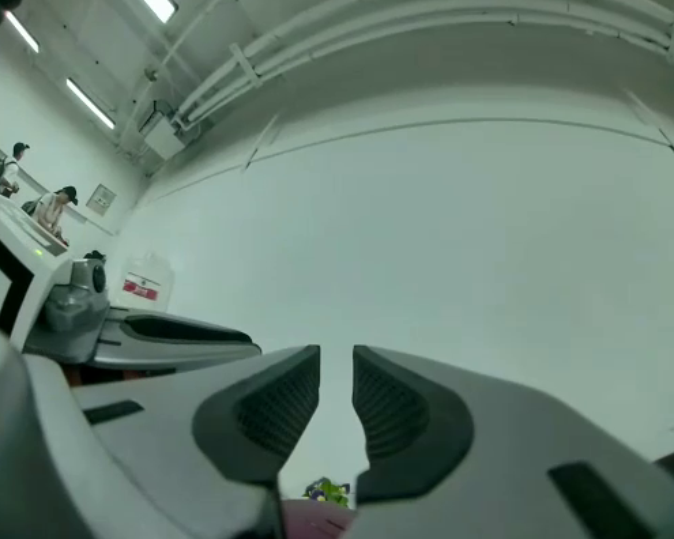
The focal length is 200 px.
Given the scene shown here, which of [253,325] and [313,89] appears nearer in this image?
[253,325]

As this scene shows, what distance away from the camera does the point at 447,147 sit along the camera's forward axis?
0.657 metres

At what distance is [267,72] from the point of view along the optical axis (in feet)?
3.685

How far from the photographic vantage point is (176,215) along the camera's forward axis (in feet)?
5.029

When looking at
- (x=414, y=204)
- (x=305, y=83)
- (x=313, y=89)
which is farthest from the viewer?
(x=305, y=83)

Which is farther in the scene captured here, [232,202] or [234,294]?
[232,202]

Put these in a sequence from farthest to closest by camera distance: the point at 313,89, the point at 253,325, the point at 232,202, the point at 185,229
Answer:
the point at 313,89 > the point at 185,229 > the point at 232,202 > the point at 253,325

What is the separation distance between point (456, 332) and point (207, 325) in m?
0.489

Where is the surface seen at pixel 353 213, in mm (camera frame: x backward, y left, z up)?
(-708, -59, 199)

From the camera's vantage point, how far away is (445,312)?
0.468 metres

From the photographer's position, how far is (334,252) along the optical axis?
26.39 inches

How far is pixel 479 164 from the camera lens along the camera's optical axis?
22.65 inches

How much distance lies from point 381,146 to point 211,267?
0.993 m

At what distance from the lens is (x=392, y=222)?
628mm

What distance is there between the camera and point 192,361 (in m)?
0.093

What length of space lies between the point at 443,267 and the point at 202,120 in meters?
3.636

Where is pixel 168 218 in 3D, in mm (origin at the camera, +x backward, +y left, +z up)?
(-1627, 1653, 459)

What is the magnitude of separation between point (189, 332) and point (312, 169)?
3.109 ft

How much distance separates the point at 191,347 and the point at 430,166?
0.812 m

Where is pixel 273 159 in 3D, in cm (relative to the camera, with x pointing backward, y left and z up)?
(-114.4, 40.3, 68.1)

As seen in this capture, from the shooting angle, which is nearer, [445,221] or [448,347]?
[448,347]

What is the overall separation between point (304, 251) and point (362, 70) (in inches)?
76.43

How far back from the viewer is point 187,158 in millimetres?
2543
